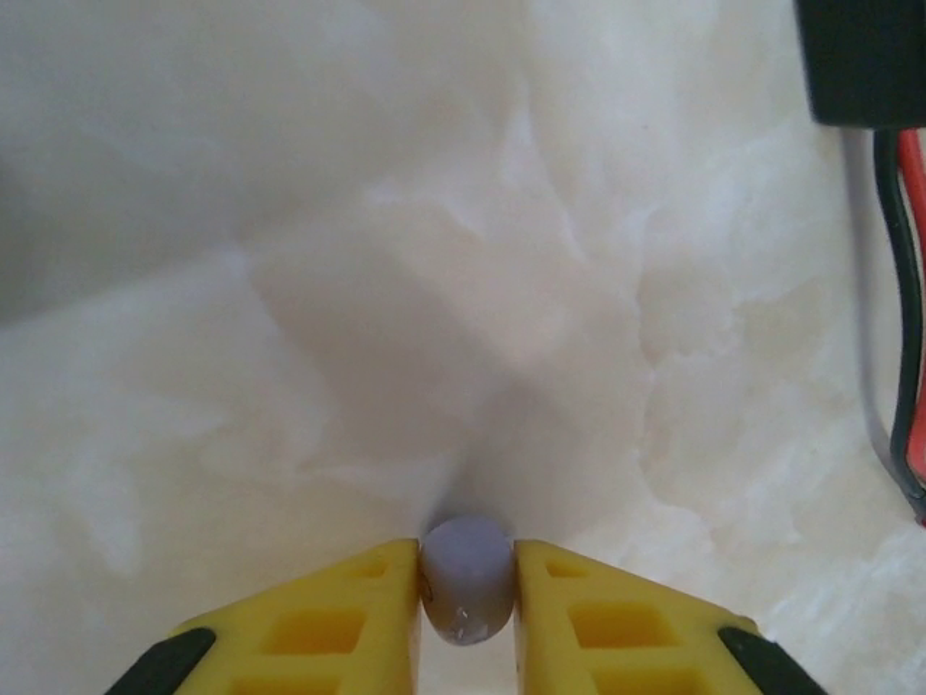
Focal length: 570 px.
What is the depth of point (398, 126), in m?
0.070
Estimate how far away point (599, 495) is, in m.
0.109
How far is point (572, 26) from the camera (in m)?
0.075
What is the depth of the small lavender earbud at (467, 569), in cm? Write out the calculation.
True span ≈ 1.9 cm
Edge pixels: (464, 514), (473, 643)
Span in pixels = √((473 − 464)² + (643 − 514)²) = 129 px
Depth = focal length × true span / span in pixels = 570 × 1.9 / 129 = 8.4 cm
